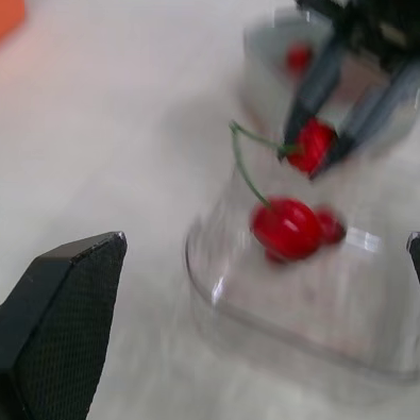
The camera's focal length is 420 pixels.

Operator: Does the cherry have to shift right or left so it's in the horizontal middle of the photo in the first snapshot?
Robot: left
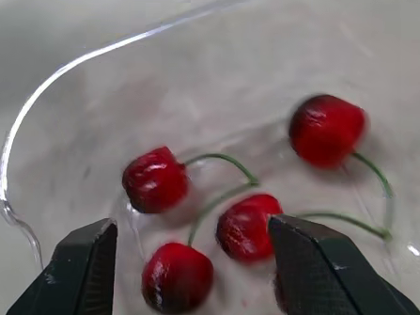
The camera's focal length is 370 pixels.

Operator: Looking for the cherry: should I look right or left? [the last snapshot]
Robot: right
